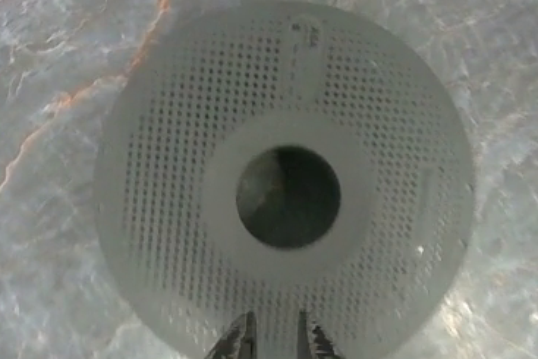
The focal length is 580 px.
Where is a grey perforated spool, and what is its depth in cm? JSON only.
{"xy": [263, 88], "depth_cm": 29.4}
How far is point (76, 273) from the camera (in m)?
0.359
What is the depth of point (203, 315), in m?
0.301
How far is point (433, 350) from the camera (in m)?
0.379
